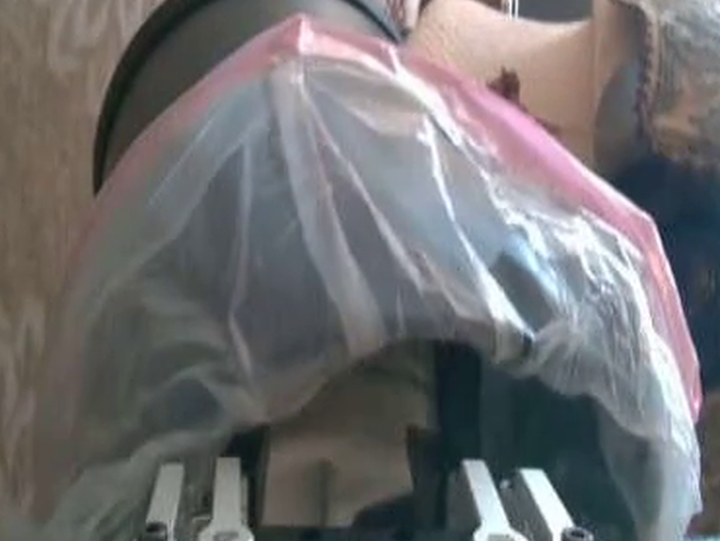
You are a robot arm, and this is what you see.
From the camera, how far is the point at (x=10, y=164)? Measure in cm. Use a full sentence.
From the viewpoint of this photo, the point at (x=10, y=164) is 47.1 cm away.
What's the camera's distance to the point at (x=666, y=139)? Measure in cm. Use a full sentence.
In camera coordinates, the point at (x=666, y=139) has a depth of 69.9 cm.
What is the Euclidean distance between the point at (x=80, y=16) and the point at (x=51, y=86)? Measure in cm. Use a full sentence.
The direct distance between the point at (x=80, y=16) and the point at (x=51, y=86) works out to 5.8 cm.
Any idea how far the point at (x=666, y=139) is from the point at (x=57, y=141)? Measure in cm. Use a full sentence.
The distance of the point at (x=666, y=139) from the point at (x=57, y=141) is about 61.1 cm.
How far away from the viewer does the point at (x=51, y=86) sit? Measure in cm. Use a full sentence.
The distance from the camera to the point at (x=51, y=86) is 50.4 cm.
